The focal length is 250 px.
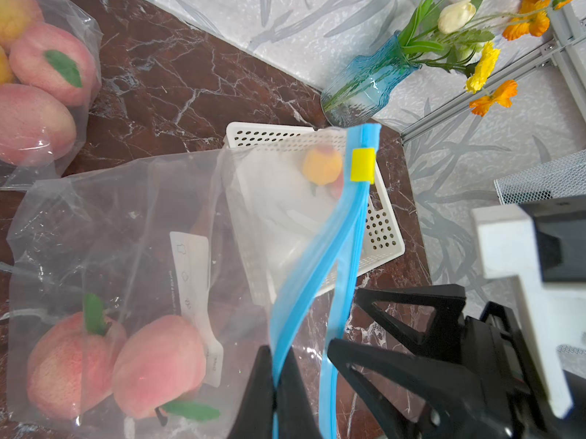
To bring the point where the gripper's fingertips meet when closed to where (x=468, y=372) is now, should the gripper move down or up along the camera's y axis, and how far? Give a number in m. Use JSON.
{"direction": "down", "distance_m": 0.023}

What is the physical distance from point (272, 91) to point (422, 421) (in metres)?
0.548

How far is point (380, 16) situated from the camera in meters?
0.529

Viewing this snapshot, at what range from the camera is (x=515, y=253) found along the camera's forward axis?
12.4 cm

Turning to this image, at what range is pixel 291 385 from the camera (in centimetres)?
7.3

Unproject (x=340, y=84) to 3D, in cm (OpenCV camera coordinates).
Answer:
(10.8, -29.4, 57.8)

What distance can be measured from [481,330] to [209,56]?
1.754 feet

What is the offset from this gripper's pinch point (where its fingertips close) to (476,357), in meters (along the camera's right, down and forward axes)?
(0.107, 0.021, 0.048)

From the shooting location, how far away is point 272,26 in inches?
20.17

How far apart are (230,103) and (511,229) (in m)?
0.450

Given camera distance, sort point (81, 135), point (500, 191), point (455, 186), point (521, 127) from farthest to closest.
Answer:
point (455, 186) → point (521, 127) → point (500, 191) → point (81, 135)

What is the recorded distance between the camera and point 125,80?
1.143 ft

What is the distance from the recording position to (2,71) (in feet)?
0.734

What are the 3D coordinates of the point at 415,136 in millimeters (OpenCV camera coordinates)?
(420, -270, 882)

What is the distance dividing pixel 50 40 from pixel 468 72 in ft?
2.104

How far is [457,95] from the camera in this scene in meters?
0.773

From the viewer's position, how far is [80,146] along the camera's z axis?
11.03 inches

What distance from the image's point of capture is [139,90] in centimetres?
35.7

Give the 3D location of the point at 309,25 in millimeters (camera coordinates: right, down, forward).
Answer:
(33, -386, 523)

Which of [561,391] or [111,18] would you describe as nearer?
[561,391]

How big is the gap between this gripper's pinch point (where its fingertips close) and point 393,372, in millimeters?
82

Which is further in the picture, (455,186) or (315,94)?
(455,186)

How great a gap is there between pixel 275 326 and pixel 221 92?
1.498 ft

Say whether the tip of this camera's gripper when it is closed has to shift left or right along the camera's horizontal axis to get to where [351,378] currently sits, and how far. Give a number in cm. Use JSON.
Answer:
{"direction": "right", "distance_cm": 4.4}

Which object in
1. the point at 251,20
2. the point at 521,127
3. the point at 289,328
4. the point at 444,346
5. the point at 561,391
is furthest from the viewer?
the point at 521,127

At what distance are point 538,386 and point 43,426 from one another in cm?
38.5

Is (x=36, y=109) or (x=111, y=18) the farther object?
(x=111, y=18)
